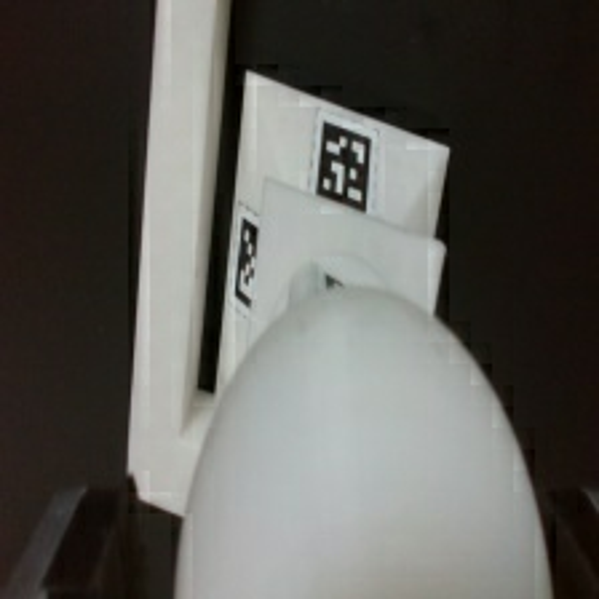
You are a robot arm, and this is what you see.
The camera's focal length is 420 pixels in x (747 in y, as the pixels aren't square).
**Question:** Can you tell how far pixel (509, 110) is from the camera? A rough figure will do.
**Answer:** I'd estimate 7 in.

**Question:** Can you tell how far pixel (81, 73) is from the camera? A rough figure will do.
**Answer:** I'd estimate 7 in.

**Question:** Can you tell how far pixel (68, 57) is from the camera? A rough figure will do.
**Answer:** I'd estimate 7 in.

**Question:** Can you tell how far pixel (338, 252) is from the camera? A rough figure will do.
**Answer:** I'd estimate 5 in.

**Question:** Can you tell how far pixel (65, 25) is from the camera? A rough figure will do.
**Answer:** I'd estimate 7 in.

